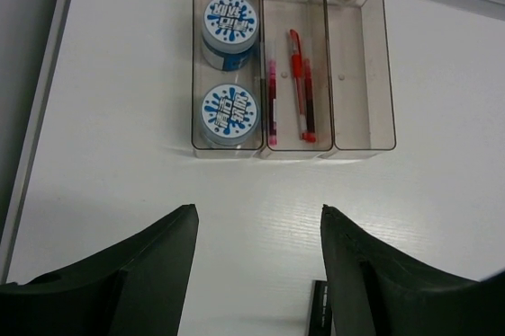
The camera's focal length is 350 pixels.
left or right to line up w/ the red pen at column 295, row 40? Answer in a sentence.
For the red pen at column 295, row 40, it's right.
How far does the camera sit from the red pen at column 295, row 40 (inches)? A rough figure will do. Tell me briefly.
19 inches, roughly.
